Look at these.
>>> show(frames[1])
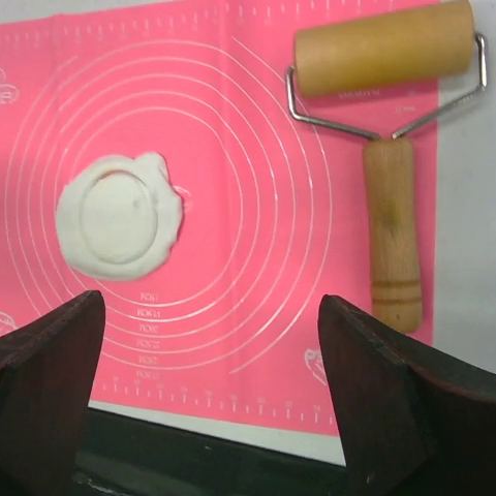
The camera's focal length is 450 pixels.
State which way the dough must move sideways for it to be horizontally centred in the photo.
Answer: right
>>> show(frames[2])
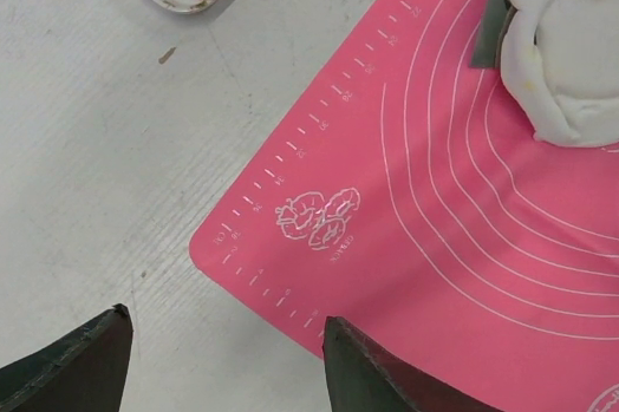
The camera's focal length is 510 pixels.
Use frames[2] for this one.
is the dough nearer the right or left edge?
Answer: right
